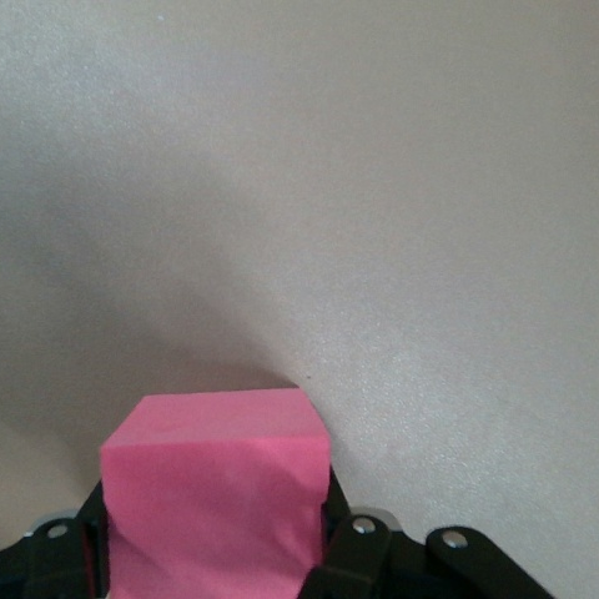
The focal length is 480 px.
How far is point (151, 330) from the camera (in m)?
0.18
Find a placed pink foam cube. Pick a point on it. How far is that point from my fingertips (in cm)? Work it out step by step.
Where the fingertips would meet: pixel (221, 477), depth ≈ 16.4 cm
Placed pink foam cube: pixel (216, 477), depth ≈ 12.4 cm
Forward = object depth − fingertip depth = 12.4 − 16.4 = -4.0 cm
Right of the fingertips ≈ 0.1 cm
Down from the fingertips ≈ -1.5 cm
Total distance = √(forward² + right² + down²) = √((-4.0)² + 0.1² + (-1.5)²) = 4.3 cm
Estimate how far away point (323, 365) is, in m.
0.18
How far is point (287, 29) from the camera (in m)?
0.18
